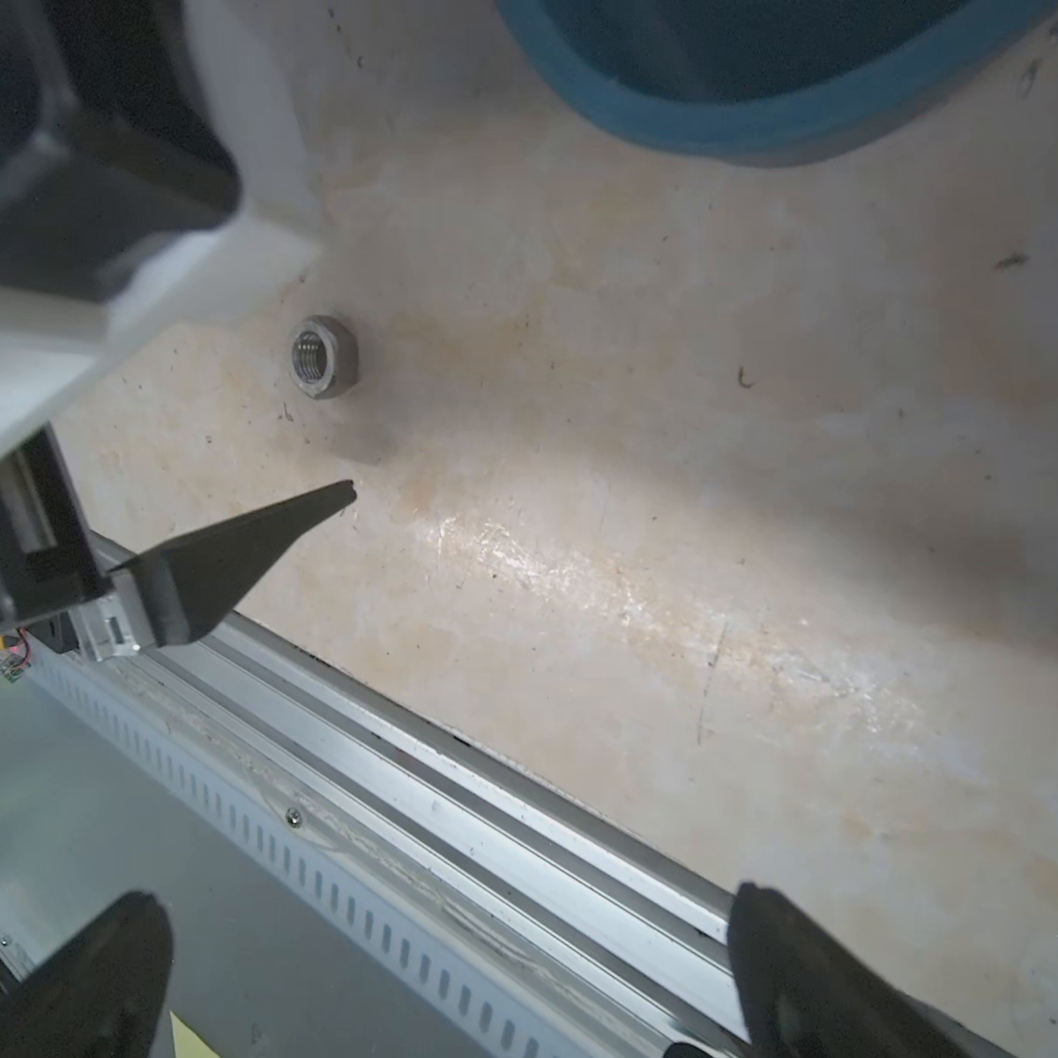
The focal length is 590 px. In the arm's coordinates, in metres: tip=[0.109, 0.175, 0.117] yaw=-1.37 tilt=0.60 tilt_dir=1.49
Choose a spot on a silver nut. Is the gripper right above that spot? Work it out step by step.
Silver nut: pixel (324, 346)
Spot straight below the gripper: (649, 647)
Offset right in the picture ≈ -0.124 m
Offset up in the picture ≈ 0.082 m
Picture right, in the arm's axes = (cos(yaw), sin(yaw)) = (cos(-1.37), sin(-1.37)) = (0.199, -0.980)
Picture up, in the arm's axes = (-sin(yaw), cos(yaw)) = (0.980, 0.199)
Move = offset right × picture right + offset up × picture up = -0.124 × (0.199, -0.980) + 0.082 × (0.980, 0.199) = (0.056, 0.138) m
New position = tip + move = (0.109, 0.175) + (0.056, 0.138) = (0.165, 0.313) m
Distance to move = √(0.056² + 0.138²) = 0.149 m
Lined up (within 0.02 m)? 0.149 ≥ 0.02, so no
